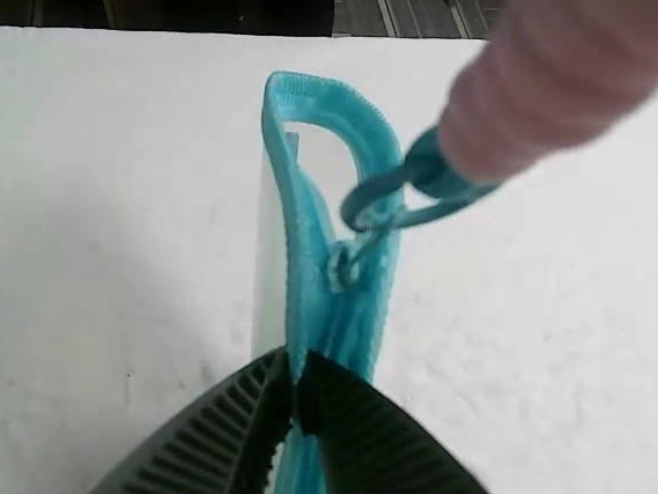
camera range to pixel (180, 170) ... 14.6 in.
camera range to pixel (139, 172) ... 14.4 in.
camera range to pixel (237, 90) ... 16.0 in.
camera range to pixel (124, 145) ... 14.8 in.
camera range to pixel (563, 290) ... 14.3 in.
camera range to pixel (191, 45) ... 16.6 in.
